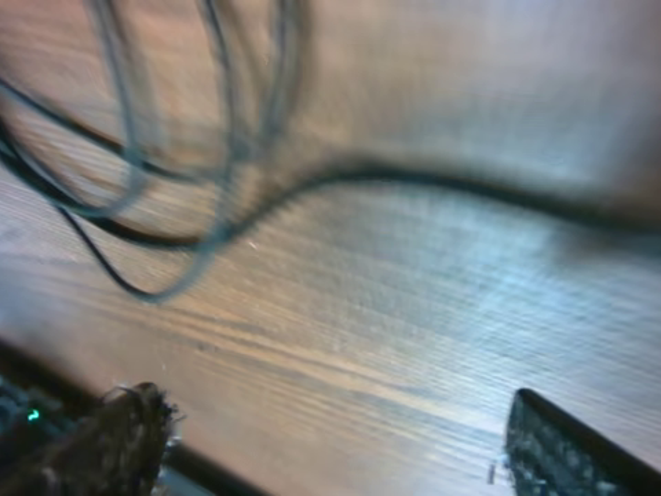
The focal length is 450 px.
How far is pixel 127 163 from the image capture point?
0.164 meters

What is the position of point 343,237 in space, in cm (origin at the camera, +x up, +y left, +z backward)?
(0.3, -0.4, -13.0)

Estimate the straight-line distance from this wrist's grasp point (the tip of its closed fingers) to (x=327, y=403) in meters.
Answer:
0.108

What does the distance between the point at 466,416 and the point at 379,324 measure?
46 millimetres

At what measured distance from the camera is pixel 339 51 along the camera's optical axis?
97 mm

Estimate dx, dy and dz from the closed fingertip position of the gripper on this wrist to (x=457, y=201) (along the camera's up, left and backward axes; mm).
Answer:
(45, -27, -9)

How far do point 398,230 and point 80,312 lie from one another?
256 mm

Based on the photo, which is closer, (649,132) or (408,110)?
(649,132)

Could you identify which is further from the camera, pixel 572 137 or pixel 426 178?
pixel 426 178

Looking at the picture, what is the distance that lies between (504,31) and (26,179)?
214mm

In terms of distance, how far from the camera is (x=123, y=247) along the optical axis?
0.207 metres

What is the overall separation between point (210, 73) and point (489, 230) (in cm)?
8.3

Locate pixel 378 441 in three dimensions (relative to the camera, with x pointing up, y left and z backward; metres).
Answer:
(-0.085, -0.021, -0.196)

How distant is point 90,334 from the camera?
1.027 feet

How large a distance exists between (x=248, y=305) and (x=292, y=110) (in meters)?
0.092

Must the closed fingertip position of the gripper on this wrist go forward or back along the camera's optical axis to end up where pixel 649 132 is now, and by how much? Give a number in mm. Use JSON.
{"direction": "back", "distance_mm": 19}

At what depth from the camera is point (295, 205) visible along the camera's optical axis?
13.3 centimetres

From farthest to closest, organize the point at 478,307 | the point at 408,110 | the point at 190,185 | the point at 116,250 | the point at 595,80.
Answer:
the point at 116,250 → the point at 190,185 → the point at 478,307 → the point at 408,110 → the point at 595,80

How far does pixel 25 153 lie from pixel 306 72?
0.161 meters

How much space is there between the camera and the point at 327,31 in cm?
9.5

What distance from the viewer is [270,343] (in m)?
0.191

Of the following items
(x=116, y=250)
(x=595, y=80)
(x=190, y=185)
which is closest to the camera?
(x=595, y=80)

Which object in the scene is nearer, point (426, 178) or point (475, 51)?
point (475, 51)

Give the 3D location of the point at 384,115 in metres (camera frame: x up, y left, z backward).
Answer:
(0.030, -0.012, -0.100)

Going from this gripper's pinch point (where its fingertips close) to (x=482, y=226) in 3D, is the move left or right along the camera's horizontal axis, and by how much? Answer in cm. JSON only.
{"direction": "right", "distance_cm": 3.4}

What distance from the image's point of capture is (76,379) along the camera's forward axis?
0.427 m

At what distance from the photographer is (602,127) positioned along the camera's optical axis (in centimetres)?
8.0
